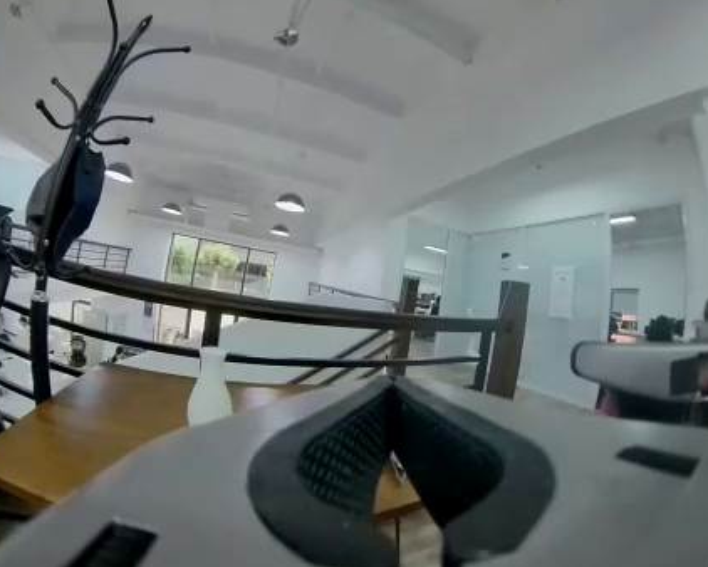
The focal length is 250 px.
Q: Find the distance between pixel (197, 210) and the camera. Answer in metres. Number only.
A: 5.72
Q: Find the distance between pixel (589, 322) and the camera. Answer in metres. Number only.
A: 2.21
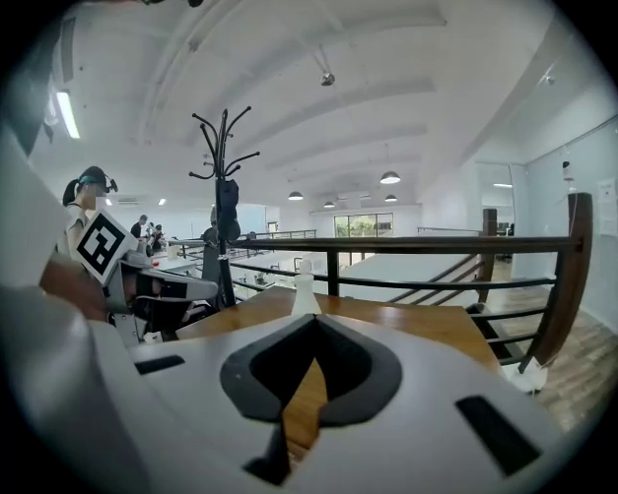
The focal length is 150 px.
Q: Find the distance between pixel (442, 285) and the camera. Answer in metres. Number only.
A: 0.55
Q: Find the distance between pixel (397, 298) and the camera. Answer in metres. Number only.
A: 1.86
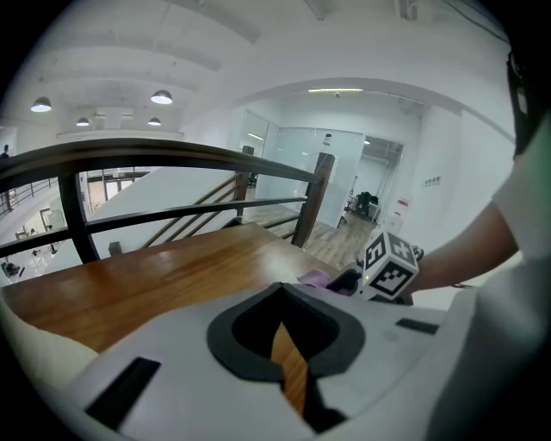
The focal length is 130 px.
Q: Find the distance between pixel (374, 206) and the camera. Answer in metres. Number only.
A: 4.36
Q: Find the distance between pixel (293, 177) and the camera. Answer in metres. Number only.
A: 0.87
